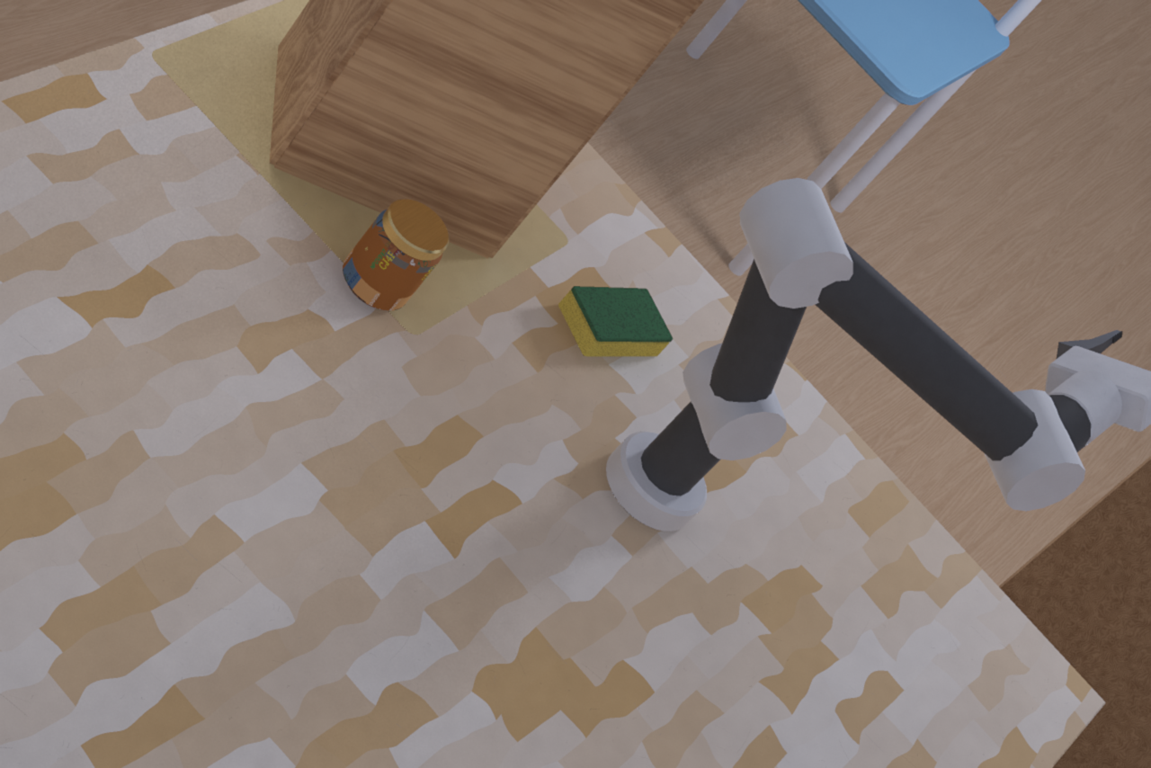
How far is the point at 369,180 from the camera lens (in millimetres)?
2564

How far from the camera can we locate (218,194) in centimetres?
247.3

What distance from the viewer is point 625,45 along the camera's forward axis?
244.7 centimetres

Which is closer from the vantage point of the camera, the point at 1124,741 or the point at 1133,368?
the point at 1133,368

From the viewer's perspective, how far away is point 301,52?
258.9 cm

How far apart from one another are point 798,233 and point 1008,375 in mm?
2219

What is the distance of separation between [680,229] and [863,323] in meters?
1.812

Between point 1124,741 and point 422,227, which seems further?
point 1124,741

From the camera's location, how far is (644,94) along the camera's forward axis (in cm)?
428.1

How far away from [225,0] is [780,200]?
1747 mm

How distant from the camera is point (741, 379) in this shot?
2391 millimetres

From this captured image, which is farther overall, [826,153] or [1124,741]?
[826,153]

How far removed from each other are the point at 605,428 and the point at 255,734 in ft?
2.095

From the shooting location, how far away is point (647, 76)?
14.184 ft

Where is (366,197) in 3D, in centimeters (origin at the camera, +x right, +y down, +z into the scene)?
(-21.7, -19.4, 258.1)

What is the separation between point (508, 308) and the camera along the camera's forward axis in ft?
8.590

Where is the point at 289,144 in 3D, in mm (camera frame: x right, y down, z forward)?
(-292, -244, 2530)
